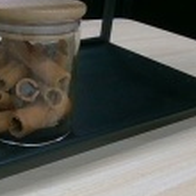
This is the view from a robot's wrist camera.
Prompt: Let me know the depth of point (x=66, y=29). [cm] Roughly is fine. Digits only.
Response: 29

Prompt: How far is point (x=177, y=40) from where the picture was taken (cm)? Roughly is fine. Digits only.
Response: 82

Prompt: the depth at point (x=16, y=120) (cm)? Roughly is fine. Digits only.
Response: 30

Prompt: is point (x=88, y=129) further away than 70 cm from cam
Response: nope

